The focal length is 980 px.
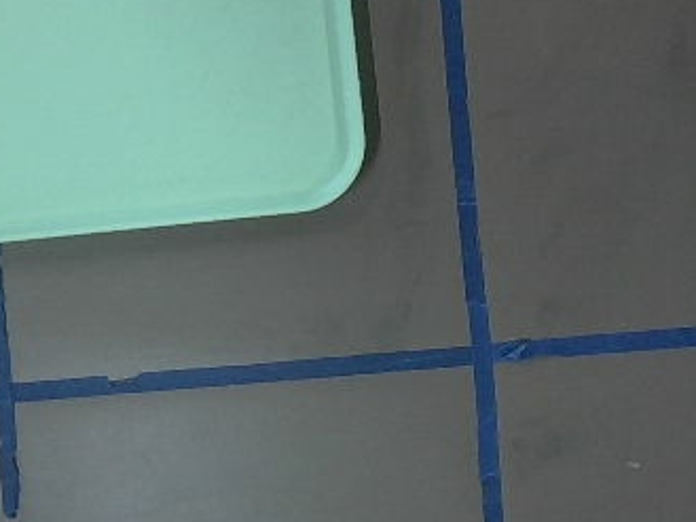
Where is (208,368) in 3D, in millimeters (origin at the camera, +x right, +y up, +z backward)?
(-70, -54, -504)

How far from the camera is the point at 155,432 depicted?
50.8 cm

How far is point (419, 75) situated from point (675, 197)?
14.2 cm

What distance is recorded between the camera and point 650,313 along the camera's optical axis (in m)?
0.484

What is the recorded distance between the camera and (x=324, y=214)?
1.624ft

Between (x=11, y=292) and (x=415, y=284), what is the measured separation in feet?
0.670

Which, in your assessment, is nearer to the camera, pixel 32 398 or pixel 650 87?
pixel 650 87

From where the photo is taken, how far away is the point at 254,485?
19.88 inches

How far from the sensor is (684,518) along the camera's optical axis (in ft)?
1.599

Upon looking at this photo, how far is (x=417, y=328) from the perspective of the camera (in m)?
0.494

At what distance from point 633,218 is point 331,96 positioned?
0.163m

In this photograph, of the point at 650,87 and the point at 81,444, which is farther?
the point at 81,444

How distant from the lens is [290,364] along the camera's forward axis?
501mm

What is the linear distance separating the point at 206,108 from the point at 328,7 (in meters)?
0.079

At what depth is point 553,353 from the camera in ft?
1.604

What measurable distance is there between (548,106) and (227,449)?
237mm

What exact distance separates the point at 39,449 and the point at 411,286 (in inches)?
8.13

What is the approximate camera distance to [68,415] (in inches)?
20.10

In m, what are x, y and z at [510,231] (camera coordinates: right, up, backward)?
(0.082, 0.015, -0.488)

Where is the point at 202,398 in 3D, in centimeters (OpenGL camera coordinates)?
(-7.3, -7.0, -50.5)
